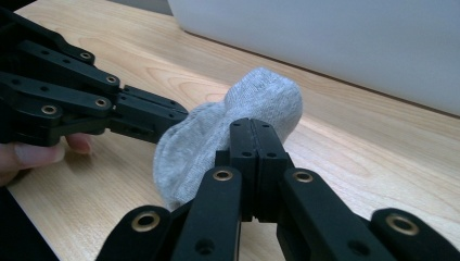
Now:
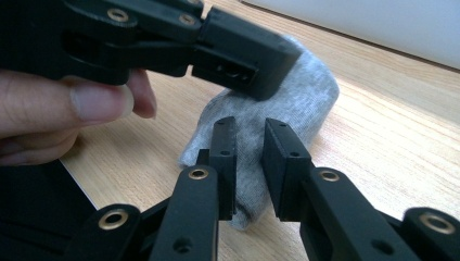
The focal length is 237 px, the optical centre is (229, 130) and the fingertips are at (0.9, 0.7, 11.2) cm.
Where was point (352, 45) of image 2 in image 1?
[274, 66]
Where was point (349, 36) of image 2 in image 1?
[273, 58]
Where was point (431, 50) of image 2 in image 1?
[336, 70]
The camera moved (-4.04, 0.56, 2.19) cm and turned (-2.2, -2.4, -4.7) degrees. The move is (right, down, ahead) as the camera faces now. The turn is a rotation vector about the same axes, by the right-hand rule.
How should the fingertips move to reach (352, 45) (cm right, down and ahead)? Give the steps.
In image 1: (274, 66)
Lens distortion: small
Without the rotation = (274, 66) rotated by (2.2, 2.4, 4.7) degrees = (291, 60)
Disparity in x = 291 − 352 = -61 px
Pixels from centre = 291 − 229 = 62 px
Depth = (focal length × move right − pixels from centre × move ahead) / disparity = (237 × (-4.04) − 62 × 2.19) / (-61) = (-957.48 − 135.78) / (-61) = -1093.26 / (-61) = 17.9 cm
Right of the camera = (x − centre x) × depth / focal length = (352 − 229) × 17.9 / 237 = 9.3 cm
Down from the camera = (y − centre y) × depth / focal length = (45 − 130) × 17.9 / 237 = -6.4 cm
From the fingertips = (right, down, depth) − fingertips = (9.3, -6.4, 17.9) − (0.9, 0.7, 11.2) = (8.4, -7.1, 6.7) cm
Between the fingers? no
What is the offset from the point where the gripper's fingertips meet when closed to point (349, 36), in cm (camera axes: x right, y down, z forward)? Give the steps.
In image 1: (273, 58)
Lens distortion: small
Without the rotation = (273, 58) rotated by (2.2, 2.4, 4.7) degrees = (290, 52)
Disparity in x = 290 − 349 = -59 px
Pixels from centre = 290 − 229 = 61 px
Depth = (focal length × move right − pixels from centre × move ahead) / disparity = (237 × (-4.04) − 61 × 2.19) / (-59) = (-957.48 − 133.59) / (-59) = -1091.07 / (-59) = 18.5 cm
Right of the camera = (x − centre x) × depth / focal length = (349 − 229) × 18.5 / 237 = 9.4 cm
Down from the camera = (y − centre y) × depth / focal length = (36 − 130) × 18.5 / 237 = -7.3 cm
From the fingertips = (right, down, depth) − fingertips = (9.4, -7.3, 18.5) − (0.9, 0.7, 11.2) = (8.5, -8.0, 7.3) cm
Between the fingers? no
